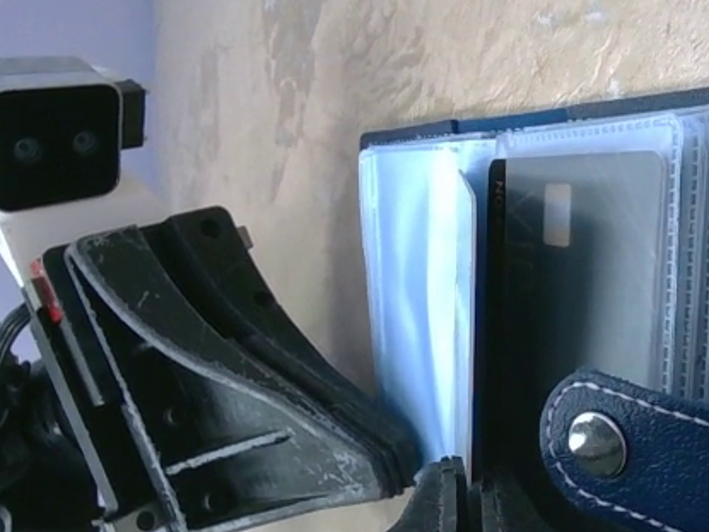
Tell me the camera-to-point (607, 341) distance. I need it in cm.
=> 12.7 cm.
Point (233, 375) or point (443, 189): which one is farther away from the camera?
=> Point (233, 375).
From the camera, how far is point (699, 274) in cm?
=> 10.6 cm.
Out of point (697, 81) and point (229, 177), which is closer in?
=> Point (697, 81).
